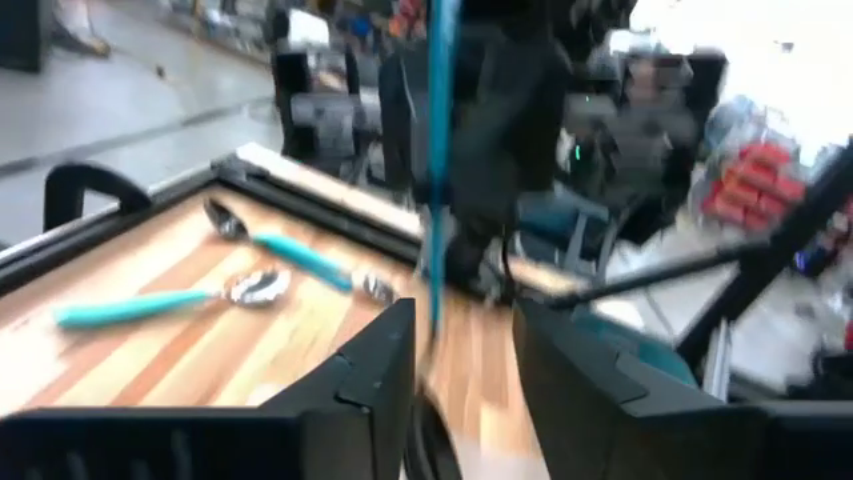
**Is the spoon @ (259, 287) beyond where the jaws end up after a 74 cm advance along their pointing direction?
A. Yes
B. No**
B. No

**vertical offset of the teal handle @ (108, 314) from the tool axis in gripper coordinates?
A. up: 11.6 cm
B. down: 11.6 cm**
B. down: 11.6 cm

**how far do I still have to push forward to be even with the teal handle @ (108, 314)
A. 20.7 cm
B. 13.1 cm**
A. 20.7 cm

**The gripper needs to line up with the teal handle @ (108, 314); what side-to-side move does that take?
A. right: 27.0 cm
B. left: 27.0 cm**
B. left: 27.0 cm

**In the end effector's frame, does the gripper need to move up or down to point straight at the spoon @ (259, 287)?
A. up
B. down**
B. down

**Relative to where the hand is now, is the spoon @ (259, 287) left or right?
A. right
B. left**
B. left

